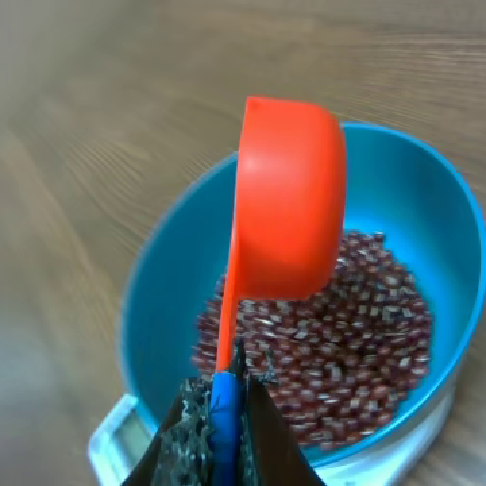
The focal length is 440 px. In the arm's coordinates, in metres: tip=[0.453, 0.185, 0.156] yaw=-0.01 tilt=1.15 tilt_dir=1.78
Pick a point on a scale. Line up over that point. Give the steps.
Scale: at (377, 466)
Where the gripper would land: (326, 465)
Gap right in the picture ≈ 0.004 m
Gap up in the picture ≈ 0.013 m
Picture right, in the arm's axes = (cos(yaw), sin(yaw)) = (cos(-0.01), sin(-0.01)) = (1.000, -0.010)
Picture up, in the arm's axes = (-sin(yaw), cos(yaw)) = (0.010, 1.000)
Move = gap right * picture right + gap up * picture up = 0.004 * (1.000, -0.010) + 0.013 * (0.010, 1.000) = (0.004, 0.013) m
Goal = tip + move = (0.453, 0.185) + (0.004, 0.013) = (0.457, 0.198) m
Distance to move = sqrt(0.004^2 + 0.013^2) = 0.014 m
Already lined up (within 0.02 m)? 0.014 < 0.02, so yes
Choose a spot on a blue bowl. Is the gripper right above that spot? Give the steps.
Blue bowl: at (409, 201)
Where the gripper would land: (326, 465)
Gap right in the picture ≈ 0.050 m
Gap up in the picture ≈ 0.120 m
Picture right, in the arm's axes = (cos(yaw), sin(yaw)) = (cos(-0.01), sin(-0.01)) = (1.000, -0.010)
Picture up, in the arm's axes = (-sin(yaw), cos(yaw)) = (0.010, 1.000)
Move = gap right * picture right + gap up * picture up = 0.050 * (1.000, -0.010) + 0.120 * (0.010, 1.000) = (0.051, 0.119) m
Goal = tip + move = (0.453, 0.185) + (0.051, 0.119) = (0.504, 0.304) m
Distance to move = sqrt(0.051^2 + 0.119^2) = 0.129 m
Lined up (within 0.02 m)? 0.129 >= 0.02, so no
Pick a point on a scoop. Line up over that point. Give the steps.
Scoop: at (289, 186)
Where the gripper would land: (326, 465)
Gap right in the picture ≈ 0.020 m (as if seen from straight overhead; perspective puts the point's pixel left of the landing spot)
Gap up in the picture ≈ 0.049 m
Picture right, in the arm's axes = (cos(yaw), sin(yaw)) = (cos(-0.01), sin(-0.01)) = (1.000, -0.010)
Picture up, in the arm's axes = (-sin(yaw), cos(yaw)) = (0.010, 1.000)
Move = gap right * picture right + gap up * picture up = 0.020 * (1.000, -0.010) + 0.049 * (0.010, 1.000) = (0.020, 0.049) m
Goal = tip + move = (0.453, 0.185) + (0.020, 0.049) = (0.473, 0.234) m
Distance to move = sqrt(0.020^2 + 0.049^2) = 0.053 m
Already lined up (within 0.02 m)? 0.053 >= 0.02, so no
